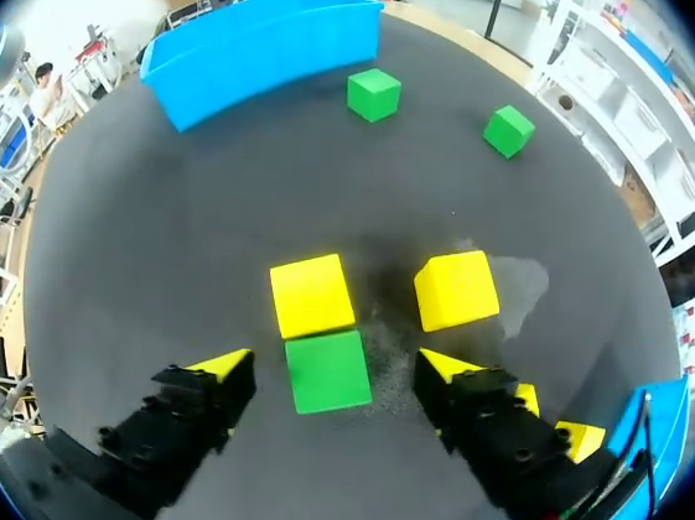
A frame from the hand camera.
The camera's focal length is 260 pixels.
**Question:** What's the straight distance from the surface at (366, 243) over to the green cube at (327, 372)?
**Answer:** 7.3cm.

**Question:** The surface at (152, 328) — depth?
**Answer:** 12.1cm.

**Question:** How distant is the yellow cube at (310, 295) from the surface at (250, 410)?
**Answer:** 7.0cm.

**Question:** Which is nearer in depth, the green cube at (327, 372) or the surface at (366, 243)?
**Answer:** The green cube at (327, 372).

